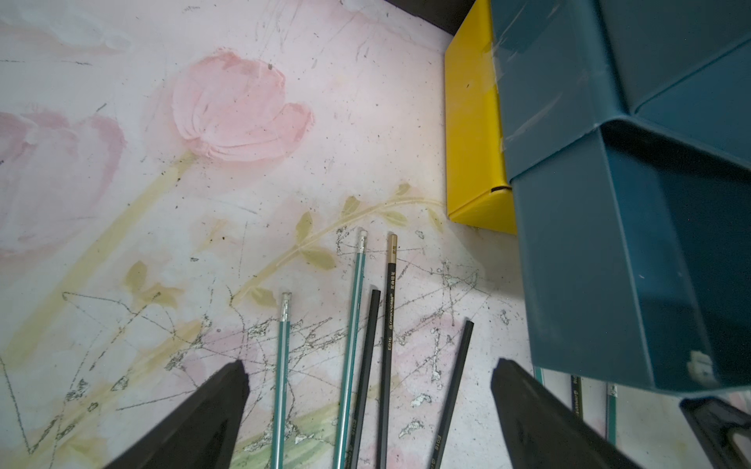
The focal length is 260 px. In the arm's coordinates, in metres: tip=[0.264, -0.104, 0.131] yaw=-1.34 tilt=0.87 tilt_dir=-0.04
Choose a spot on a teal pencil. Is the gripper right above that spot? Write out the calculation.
Teal pencil: pixel (340, 450)
Spot straight below the gripper: (323, 355)
Gap right in the image ~ 0.015 m
Gap up in the image ~ -0.056 m
Image right, in the arm's axes = (cos(yaw), sin(yaw)) = (cos(-1.34), sin(-1.34)) = (0.229, -0.973)
Image up, in the arm's axes = (-sin(yaw), cos(yaw)) = (0.973, 0.229)
Move = gap right * image right + gap up * image up = 0.015 * (0.229, -0.973) + (-0.056) * (0.973, 0.229) = (-0.051, -0.027) m
New position = tip + move = (0.264, -0.104) + (-0.051, -0.027) = (0.213, -0.131) m
Length of the move = sqrt((-0.051)**2 + (-0.027)**2) = 0.058 m
Lined up (within 0.02 m)? 0.058 >= 0.02, so no
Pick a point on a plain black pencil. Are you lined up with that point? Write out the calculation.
Plain black pencil: pixel (381, 443)
Spot straight below the gripper: (323, 355)
Gap right in the image ~ 0.044 m
Gap up in the image ~ -0.056 m
Image right, in the arm's axes = (cos(yaw), sin(yaw)) = (cos(-1.34), sin(-1.34)) = (0.229, -0.973)
Image up, in the arm's axes = (-sin(yaw), cos(yaw)) = (0.973, 0.229)
Move = gap right * image right + gap up * image up = 0.044 * (0.229, -0.973) + (-0.056) * (0.973, 0.229) = (-0.044, -0.056) m
New position = tip + move = (0.264, -0.104) + (-0.044, -0.056) = (0.220, -0.160) m
Length of the move = sqrt((-0.044)**2 + (-0.056)**2) = 0.071 m
Lined up (within 0.02 m)? 0.071 >= 0.02, so no
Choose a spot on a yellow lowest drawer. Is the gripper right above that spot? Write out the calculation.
Yellow lowest drawer: pixel (478, 188)
Spot straight below the gripper: (323, 355)
Gap right in the image ~ 0.111 m
Gap up in the image ~ 0.119 m
Image right, in the arm's axes = (cos(yaw), sin(yaw)) = (cos(-1.34), sin(-1.34)) = (0.229, -0.973)
Image up, in the arm's axes = (-sin(yaw), cos(yaw)) = (0.973, 0.229)
Move = gap right * image right + gap up * image up = 0.111 * (0.229, -0.973) + 0.119 * (0.973, 0.229) = (0.141, -0.081) m
New position = tip + move = (0.264, -0.104) + (0.141, -0.081) = (0.405, -0.185) m
Length of the move = sqrt(0.141**2 + (-0.081)**2) = 0.163 m
Lined up (within 0.02 m)? 0.163 >= 0.02, so no
